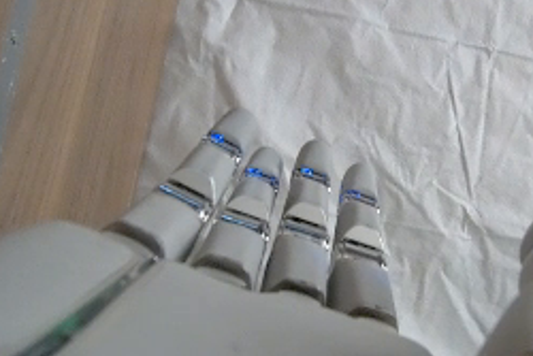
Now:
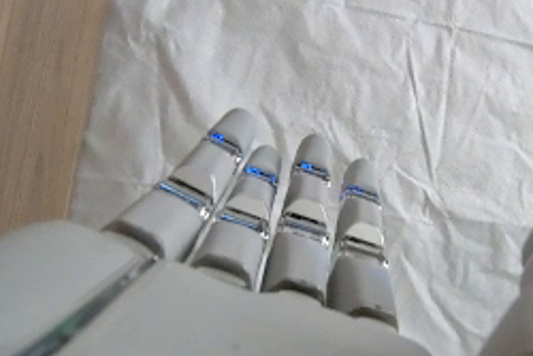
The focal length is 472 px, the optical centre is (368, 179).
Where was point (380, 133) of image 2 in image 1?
[421, 150]
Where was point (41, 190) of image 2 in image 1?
[109, 194]
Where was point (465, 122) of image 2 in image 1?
[503, 141]
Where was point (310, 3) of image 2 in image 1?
[356, 25]
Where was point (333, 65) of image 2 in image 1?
[377, 84]
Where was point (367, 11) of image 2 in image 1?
[410, 34]
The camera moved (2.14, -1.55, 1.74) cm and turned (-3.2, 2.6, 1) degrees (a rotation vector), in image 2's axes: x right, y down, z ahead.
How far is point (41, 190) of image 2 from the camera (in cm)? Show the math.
In image 1: (109, 194)
Lens distortion: small
Corrected for the turn = (109, 194) rotated by (3.2, -2.6, -1) degrees = (81, 173)
Parallax in x = 81 - 41 = 40 px
Pixels from centre = 81 - 368 = -287 px
Depth = (focal length * move right - pixels from centre * move ahead) / parallax = (472 * 2.14 - (-287) * 1.74) / 40 = (1010.08 - (-499.38)) / 40 = 1509.46 / 40 = 37.7 cm
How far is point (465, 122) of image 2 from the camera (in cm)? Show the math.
In image 1: (503, 141)
Lens distortion: small
Corrected for the turn = (503, 141) rotated by (3.2, -2.6, -1) degrees = (480, 113)
Parallax in x = 480 - 465 = 15 px
Pixels from centre = 480 - 368 = 112 px
Depth = (focal length * move right - pixels from centre * move ahead) / parallax = (472 * 2.14 - 112 * 1.74) / 15 = (1010.08 - 194.88) / 15 = 815.2 / 15 = 54.3 cm
